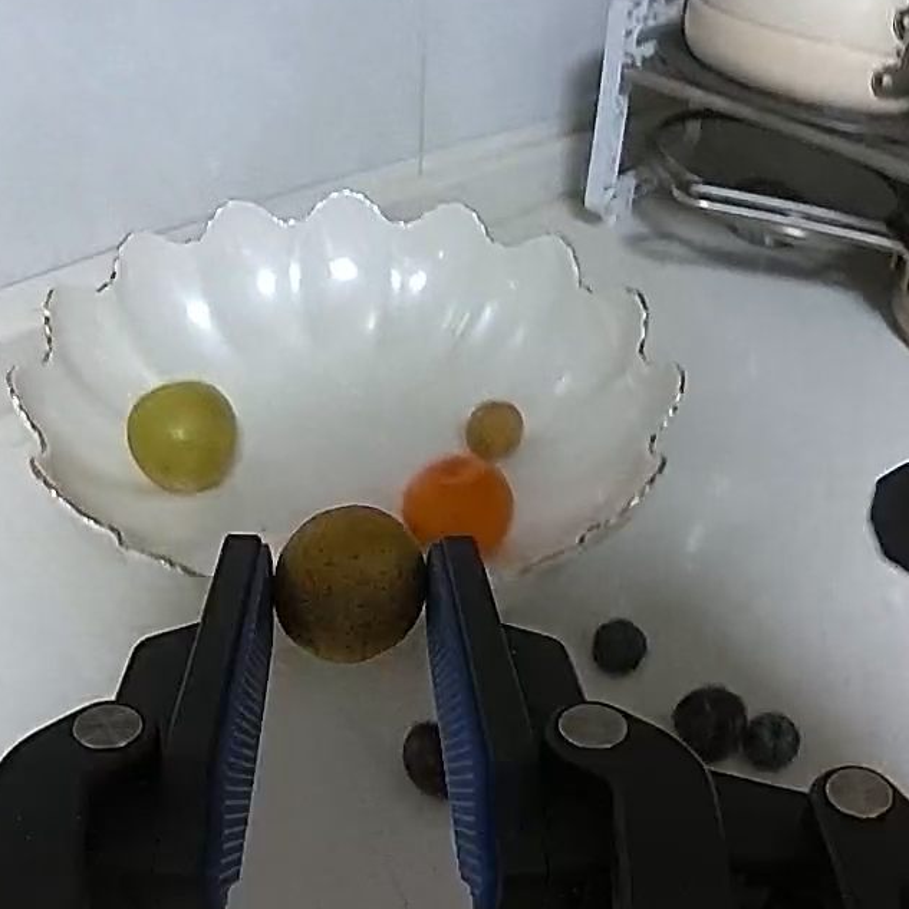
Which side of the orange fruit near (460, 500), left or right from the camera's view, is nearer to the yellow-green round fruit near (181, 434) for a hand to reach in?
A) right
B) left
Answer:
B
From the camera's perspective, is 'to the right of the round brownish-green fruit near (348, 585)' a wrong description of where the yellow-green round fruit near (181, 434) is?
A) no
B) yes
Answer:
B
